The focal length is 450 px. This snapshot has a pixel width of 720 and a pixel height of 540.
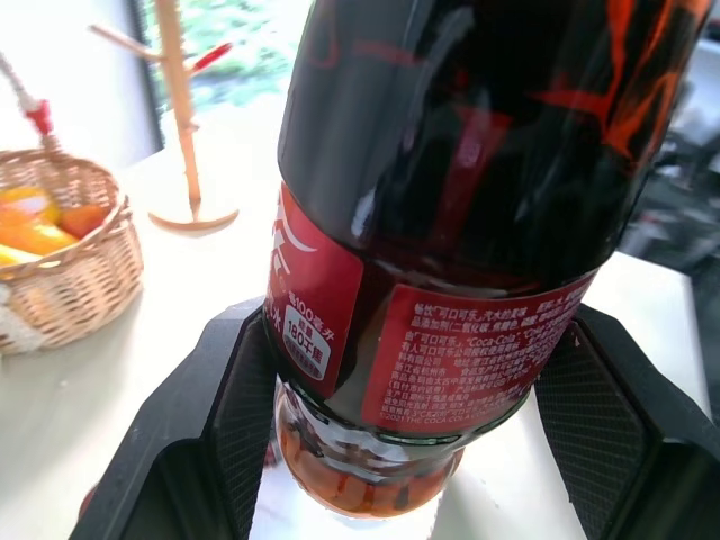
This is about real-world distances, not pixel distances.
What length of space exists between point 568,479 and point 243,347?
6.0 centimetres

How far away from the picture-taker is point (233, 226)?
541 mm

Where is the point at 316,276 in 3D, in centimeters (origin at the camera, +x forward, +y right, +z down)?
(6.1, -0.6, 0.1)

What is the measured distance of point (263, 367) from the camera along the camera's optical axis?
81 mm

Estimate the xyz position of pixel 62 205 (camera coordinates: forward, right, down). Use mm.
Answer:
(434, -293, -66)

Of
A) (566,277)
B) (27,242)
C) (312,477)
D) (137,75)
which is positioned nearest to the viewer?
(566,277)

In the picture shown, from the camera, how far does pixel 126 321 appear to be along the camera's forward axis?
0.428 metres

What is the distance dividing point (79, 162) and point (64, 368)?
19.4cm

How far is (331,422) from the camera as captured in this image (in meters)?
0.073

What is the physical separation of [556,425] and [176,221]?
50.2 centimetres

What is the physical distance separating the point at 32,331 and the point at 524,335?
0.412 metres

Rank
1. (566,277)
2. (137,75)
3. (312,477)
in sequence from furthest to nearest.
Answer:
(137,75)
(312,477)
(566,277)

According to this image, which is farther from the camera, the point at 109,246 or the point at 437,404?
the point at 109,246

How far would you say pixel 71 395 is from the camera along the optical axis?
37.0 cm

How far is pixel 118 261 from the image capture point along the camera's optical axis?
39.4 cm

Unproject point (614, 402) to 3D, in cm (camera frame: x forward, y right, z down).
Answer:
(6.4, 3.7, 1.9)

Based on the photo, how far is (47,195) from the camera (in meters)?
0.431

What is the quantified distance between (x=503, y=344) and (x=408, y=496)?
5.0cm

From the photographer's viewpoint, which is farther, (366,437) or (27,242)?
(27,242)

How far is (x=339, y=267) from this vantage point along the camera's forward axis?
0.058 m

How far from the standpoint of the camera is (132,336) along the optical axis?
0.416 m

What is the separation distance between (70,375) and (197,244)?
18.8 centimetres

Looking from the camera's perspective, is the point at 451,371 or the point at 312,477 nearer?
the point at 451,371
